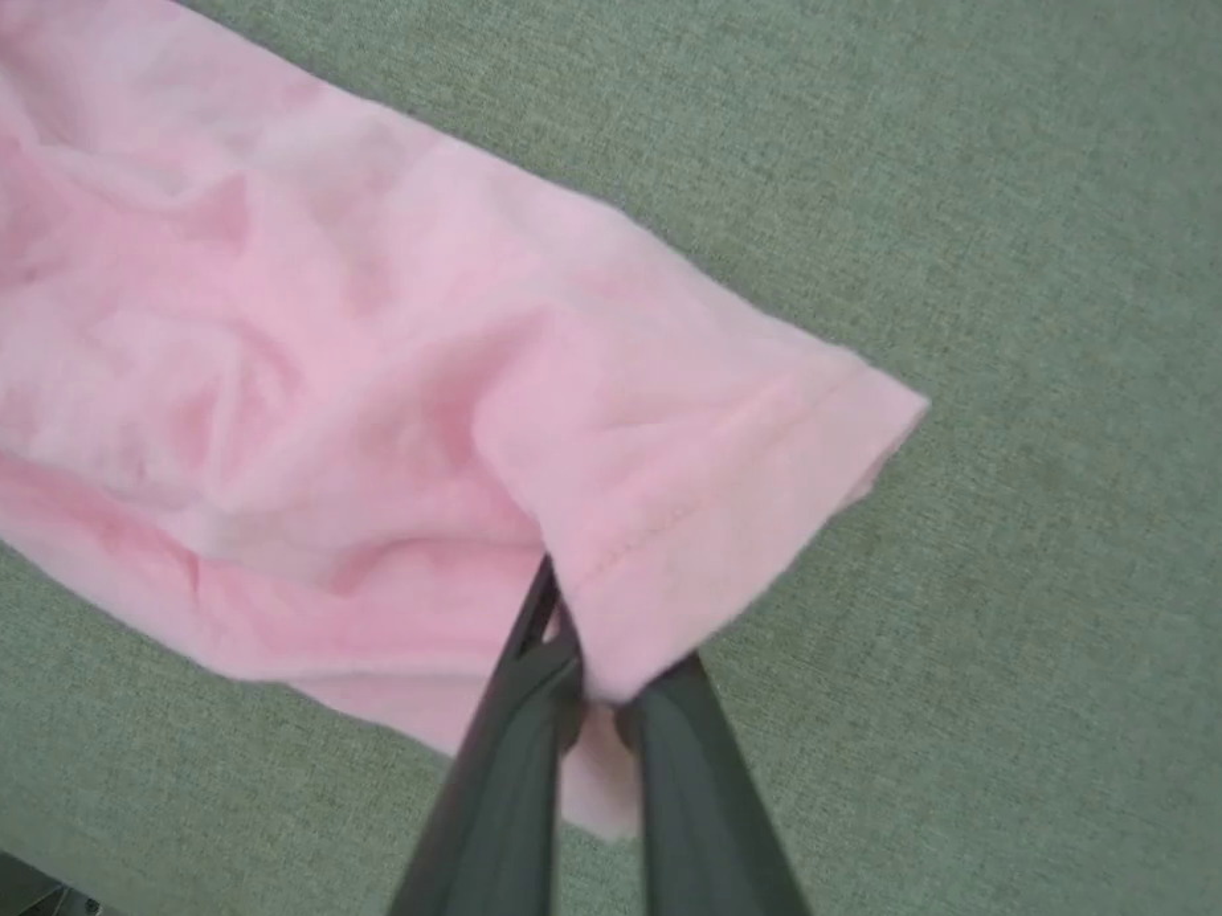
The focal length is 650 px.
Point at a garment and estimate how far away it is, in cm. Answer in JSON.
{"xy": [282, 362], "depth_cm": 14.4}
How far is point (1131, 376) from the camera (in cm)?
18.1
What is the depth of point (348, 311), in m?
0.14
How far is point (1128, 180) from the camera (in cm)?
18.7
